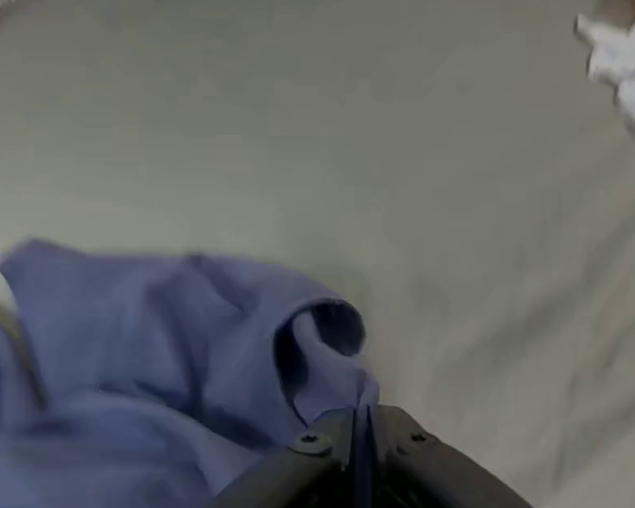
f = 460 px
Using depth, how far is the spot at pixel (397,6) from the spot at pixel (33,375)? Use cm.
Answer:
Approx. 56.9 centimeters.
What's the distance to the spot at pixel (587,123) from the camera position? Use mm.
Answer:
Approx. 351 millimeters.
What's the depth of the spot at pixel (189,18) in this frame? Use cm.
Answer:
Approx. 58.6 centimeters.
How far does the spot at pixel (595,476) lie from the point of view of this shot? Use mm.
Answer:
Approx. 187 millimeters.
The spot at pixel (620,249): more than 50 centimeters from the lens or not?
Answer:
No.
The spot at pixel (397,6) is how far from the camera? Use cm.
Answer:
Approx. 53.8 centimeters.
